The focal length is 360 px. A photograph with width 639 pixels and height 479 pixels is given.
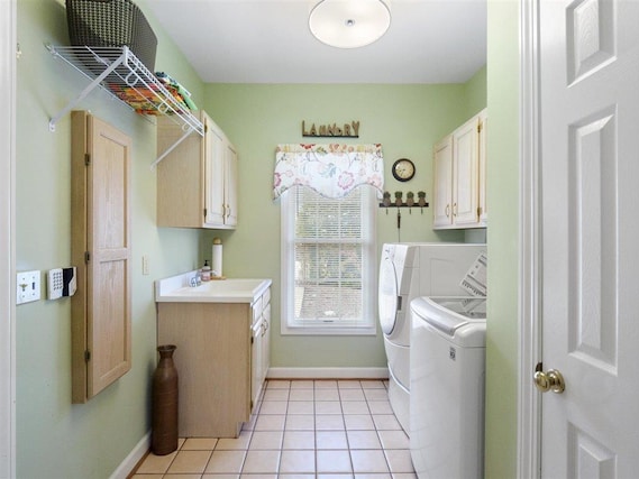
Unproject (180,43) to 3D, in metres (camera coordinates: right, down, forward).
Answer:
(-1.02, -1.44, 2.68)

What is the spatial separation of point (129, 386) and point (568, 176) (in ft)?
7.34

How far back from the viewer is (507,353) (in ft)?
3.96

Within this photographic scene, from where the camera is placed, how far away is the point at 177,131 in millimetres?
2383

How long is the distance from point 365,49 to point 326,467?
283 cm

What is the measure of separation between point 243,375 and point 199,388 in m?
0.29

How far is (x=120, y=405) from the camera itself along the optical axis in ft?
6.32

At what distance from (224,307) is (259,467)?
3.06 ft

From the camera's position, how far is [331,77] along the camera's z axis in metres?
3.25

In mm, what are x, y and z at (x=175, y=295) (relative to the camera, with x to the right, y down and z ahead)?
(-931, 364, 2362)

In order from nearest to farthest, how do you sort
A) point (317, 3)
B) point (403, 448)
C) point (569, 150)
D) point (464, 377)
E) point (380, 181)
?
point (569, 150) < point (464, 377) < point (317, 3) < point (403, 448) < point (380, 181)

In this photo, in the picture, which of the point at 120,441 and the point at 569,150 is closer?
the point at 569,150

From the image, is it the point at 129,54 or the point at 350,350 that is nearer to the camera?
the point at 129,54

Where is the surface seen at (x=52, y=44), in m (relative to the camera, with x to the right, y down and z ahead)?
(-1.04, -0.76, 1.43)

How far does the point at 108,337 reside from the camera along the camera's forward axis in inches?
66.5

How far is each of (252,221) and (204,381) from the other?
1511mm

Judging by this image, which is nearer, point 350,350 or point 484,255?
point 484,255

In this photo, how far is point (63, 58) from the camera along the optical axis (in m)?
1.48

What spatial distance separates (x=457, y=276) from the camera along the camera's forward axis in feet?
7.83

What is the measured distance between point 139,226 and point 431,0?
7.22 feet

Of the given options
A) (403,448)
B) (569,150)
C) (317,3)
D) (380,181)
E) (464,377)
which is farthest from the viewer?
(380,181)

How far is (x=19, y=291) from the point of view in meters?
1.25

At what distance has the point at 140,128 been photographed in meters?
2.16
